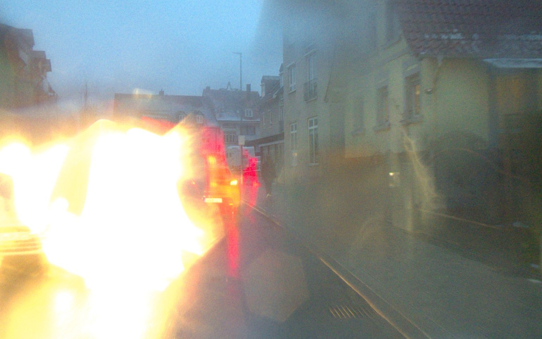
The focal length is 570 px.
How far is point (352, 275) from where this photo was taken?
25.2 ft

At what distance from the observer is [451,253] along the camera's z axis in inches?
356

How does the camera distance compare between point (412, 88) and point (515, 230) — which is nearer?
point (515, 230)

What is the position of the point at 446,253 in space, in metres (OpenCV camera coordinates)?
(2.79, 1.26, 9.06)

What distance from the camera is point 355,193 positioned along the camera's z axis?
17694 mm

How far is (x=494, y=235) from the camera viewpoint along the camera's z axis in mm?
8570

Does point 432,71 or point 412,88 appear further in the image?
point 412,88

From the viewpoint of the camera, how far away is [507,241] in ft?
26.7

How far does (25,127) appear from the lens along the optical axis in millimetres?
34550

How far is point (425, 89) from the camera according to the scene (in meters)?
14.9

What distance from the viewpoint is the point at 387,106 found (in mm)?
18282

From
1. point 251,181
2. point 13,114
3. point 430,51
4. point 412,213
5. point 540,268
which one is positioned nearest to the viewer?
point 540,268

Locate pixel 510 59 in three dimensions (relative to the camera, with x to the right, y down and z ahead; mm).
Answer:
(5734, -2527, 13717)

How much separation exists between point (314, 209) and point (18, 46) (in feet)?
79.5

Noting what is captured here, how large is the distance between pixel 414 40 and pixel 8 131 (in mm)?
24732

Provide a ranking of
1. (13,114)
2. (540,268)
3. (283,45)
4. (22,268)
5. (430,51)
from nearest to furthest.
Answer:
(540,268), (22,268), (430,51), (13,114), (283,45)

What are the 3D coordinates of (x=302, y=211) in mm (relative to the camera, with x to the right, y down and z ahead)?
(948, 1193, 17020)

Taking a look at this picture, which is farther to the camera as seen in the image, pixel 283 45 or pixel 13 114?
pixel 283 45

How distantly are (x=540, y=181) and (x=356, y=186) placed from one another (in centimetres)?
1018

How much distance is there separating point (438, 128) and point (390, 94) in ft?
10.6

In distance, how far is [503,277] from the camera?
284 inches

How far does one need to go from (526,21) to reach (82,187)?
12273 millimetres

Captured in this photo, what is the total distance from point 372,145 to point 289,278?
38.6 ft
